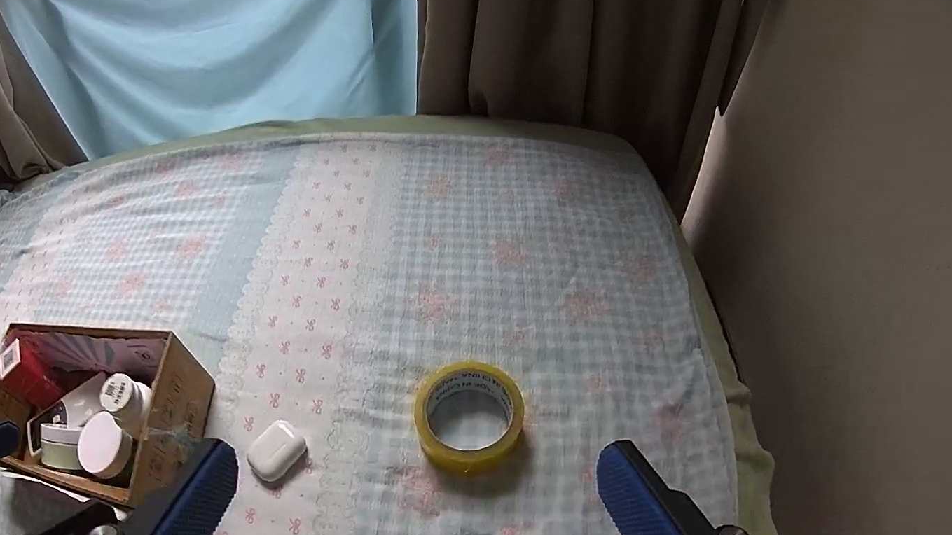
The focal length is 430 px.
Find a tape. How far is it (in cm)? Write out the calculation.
Location: (466, 376)
Endpoints: (468, 360), (468, 473)
Size in pixels = 473 - 360 = 113 px
Real size ≈ 10.1 cm
Distance = focal length × real size / size in pixels = 430 × 10.1 / 113 = 38.4 cm
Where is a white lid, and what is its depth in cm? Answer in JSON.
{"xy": [104, 445], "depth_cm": 33.1}
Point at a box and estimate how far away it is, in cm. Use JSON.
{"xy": [76, 353], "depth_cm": 40.3}
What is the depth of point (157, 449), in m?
0.316
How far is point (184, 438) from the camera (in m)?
0.361
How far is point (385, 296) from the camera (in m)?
0.480
